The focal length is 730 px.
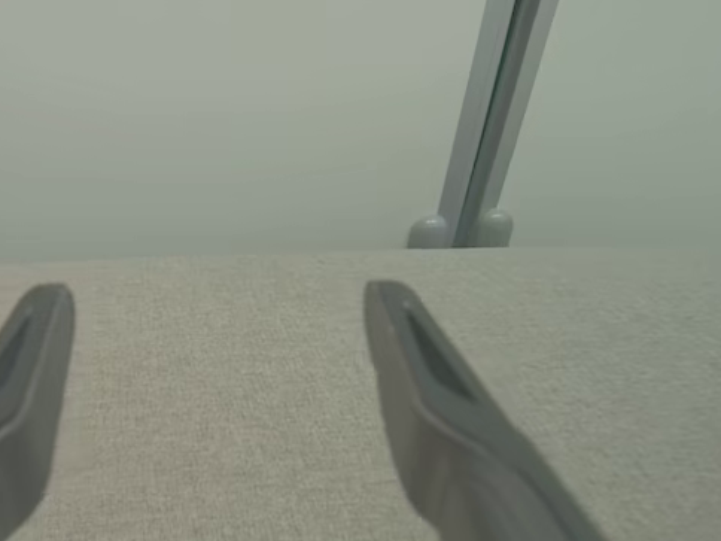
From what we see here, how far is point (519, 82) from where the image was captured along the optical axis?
717 millimetres

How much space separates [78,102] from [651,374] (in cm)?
45.9

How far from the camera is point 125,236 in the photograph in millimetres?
661

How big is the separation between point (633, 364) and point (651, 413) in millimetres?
35

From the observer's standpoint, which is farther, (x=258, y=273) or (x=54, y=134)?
(x=54, y=134)

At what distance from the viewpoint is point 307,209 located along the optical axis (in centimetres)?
71.1

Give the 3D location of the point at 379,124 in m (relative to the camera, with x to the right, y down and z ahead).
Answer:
(0.017, -0.133, 0.685)

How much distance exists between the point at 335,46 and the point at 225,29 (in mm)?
99

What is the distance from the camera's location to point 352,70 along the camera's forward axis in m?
0.645

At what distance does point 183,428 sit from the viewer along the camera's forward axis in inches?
11.15

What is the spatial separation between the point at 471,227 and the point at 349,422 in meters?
0.526

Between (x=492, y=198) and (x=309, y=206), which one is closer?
(x=309, y=206)

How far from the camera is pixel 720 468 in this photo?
0.312 meters

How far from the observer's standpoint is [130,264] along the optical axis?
388mm

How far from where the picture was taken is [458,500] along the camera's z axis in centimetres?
8.1

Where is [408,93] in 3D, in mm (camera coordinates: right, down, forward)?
(44, -160, 678)

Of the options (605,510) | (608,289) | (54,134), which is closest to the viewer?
(605,510)

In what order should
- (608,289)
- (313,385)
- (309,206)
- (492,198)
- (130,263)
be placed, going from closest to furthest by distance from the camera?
(313,385) < (130,263) < (608,289) < (309,206) < (492,198)

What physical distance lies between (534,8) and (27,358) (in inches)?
26.54

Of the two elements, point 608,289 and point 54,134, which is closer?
point 608,289

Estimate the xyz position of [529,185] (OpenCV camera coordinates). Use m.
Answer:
(0.170, -0.087, 0.792)

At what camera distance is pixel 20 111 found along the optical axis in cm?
56.4

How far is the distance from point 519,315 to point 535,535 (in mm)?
326
